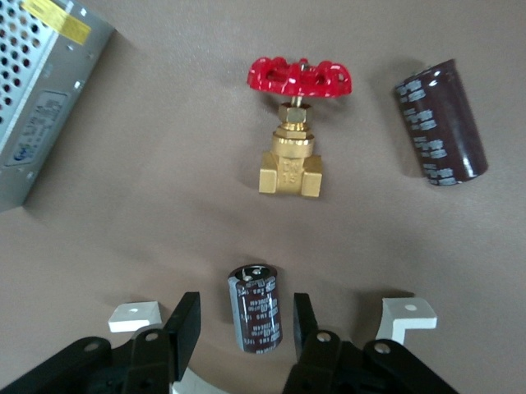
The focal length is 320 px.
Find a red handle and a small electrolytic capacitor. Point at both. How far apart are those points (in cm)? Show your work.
Red handle: pixel (283, 80), depth ≈ 14.6 cm
Small electrolytic capacitor: pixel (256, 308), depth ≈ 18.5 cm
Difference across the image ≈ 11.9 cm
Depth difference = 18.5 - 14.6 = 3.9 cm
Straight-line distance = √(difference across the image² + depth difference²) = √(11.9² + 3.9²) = 12.5 cm
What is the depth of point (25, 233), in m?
0.211
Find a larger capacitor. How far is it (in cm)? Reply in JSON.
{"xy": [440, 122], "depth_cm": 16.4}
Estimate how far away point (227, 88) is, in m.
0.187
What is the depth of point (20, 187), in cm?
19.5
